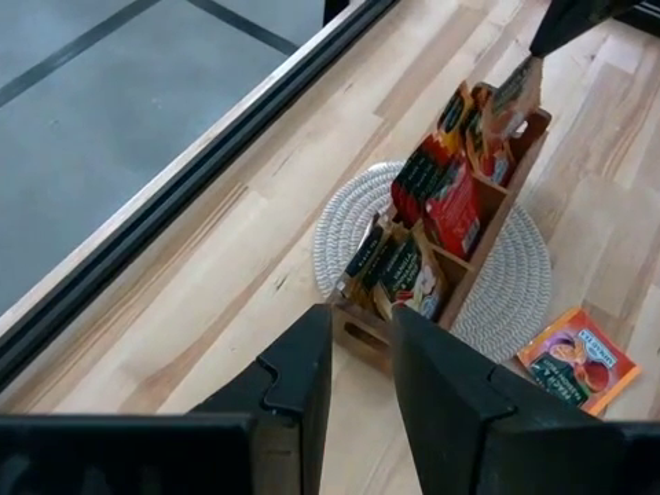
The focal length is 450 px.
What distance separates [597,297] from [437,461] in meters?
0.357

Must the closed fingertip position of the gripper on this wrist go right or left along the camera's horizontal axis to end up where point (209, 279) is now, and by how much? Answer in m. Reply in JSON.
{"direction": "left", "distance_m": 0.105}

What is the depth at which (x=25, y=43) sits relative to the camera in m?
1.639

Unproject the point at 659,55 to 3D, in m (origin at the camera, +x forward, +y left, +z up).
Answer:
(0.527, -0.392, 0.228)

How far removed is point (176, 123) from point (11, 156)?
1.699 ft

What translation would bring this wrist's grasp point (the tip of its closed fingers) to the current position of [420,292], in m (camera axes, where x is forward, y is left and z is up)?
(0.186, -0.050, -0.010)

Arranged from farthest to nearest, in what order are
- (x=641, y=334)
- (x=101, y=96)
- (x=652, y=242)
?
(x=101, y=96)
(x=652, y=242)
(x=641, y=334)

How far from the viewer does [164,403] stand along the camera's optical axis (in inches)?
12.03

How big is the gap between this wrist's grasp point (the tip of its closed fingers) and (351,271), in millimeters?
169

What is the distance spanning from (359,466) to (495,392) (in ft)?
0.861

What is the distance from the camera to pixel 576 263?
0.383 metres

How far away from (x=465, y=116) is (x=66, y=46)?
1805 mm

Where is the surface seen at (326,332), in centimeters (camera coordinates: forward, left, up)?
(8.9, 0.1, -1.7)

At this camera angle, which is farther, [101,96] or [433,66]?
[101,96]

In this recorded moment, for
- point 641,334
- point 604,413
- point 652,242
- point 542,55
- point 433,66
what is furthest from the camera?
point 433,66

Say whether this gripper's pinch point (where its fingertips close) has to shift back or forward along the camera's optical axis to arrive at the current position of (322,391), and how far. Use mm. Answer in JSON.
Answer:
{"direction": "back", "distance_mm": 35}

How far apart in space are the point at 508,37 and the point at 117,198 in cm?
119.4

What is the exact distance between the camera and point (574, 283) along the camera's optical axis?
1.223 feet

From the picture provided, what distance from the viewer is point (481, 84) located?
1.230 feet

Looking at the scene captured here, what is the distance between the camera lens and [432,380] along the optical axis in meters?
0.077

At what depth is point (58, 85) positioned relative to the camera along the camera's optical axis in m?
1.550

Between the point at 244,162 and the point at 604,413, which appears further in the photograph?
the point at 244,162

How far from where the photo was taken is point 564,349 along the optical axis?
0.339 meters

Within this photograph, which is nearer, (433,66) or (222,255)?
(222,255)

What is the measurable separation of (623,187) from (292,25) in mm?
1656

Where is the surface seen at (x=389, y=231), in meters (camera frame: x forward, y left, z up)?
(0.297, -0.040, 0.010)

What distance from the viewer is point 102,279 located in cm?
33.8
